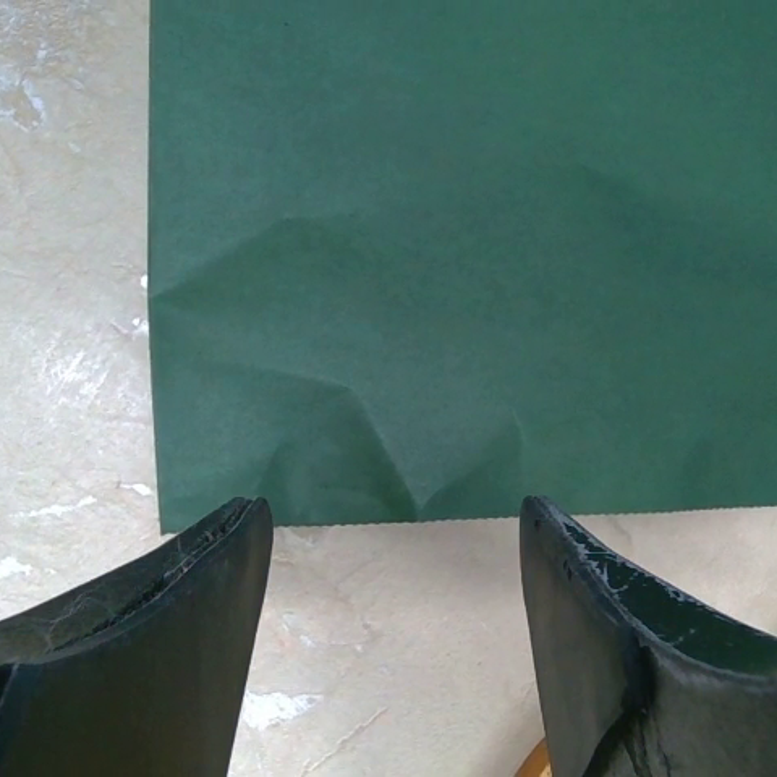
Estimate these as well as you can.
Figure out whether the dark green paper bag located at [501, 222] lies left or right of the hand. Right!
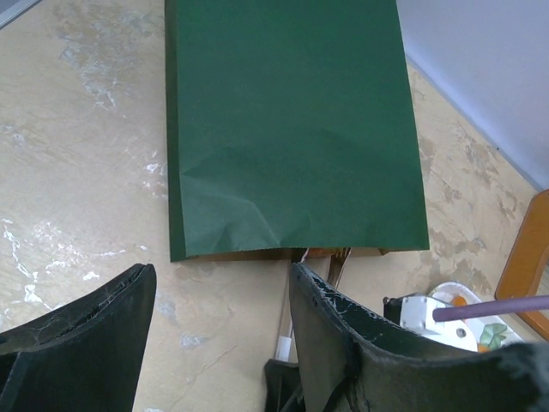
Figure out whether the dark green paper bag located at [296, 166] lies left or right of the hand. Right!
